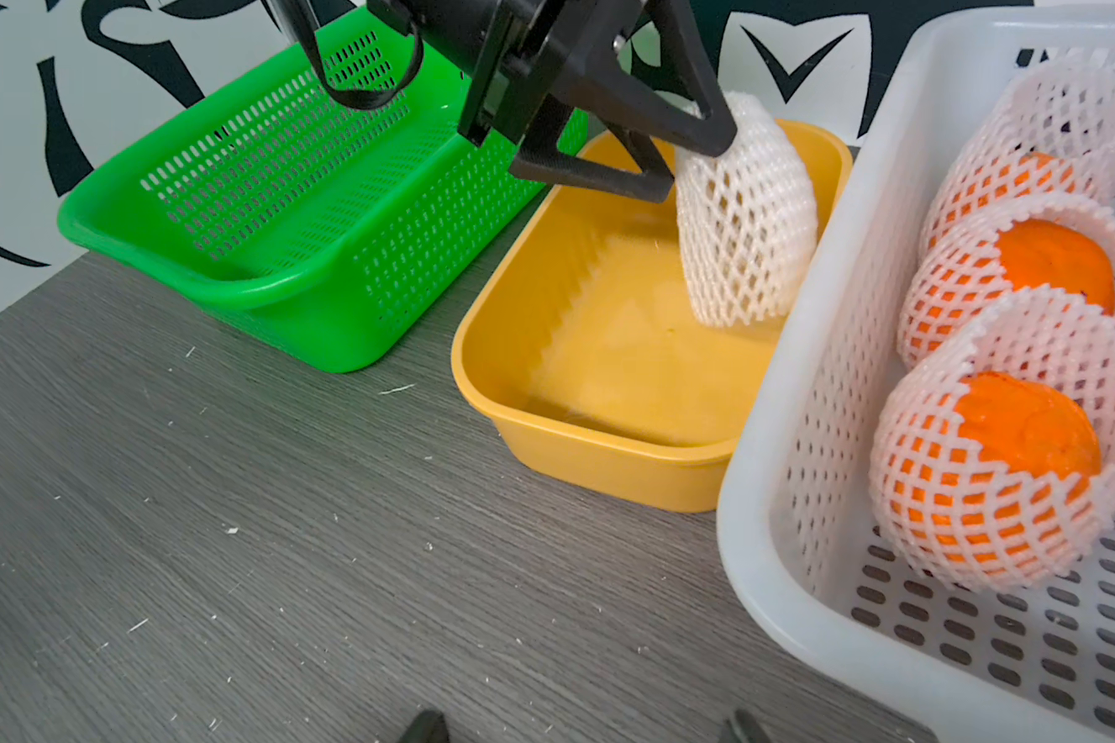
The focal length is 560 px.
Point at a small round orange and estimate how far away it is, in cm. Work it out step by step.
Location: (1050, 255)
Edges: (997, 246), (1114, 277)
Span in the image = sqrt((1114 - 997)^2 + (277 - 246)^2) = 121 px
Real span: about 4.7 cm
Distance = focal length * real span / span in the image = 560 * 4.7 / 121 = 21.8 cm
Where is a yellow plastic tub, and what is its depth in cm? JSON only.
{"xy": [613, 392], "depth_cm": 31.9}
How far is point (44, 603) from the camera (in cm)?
30.9
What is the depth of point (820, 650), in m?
0.127
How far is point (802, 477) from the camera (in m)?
0.183
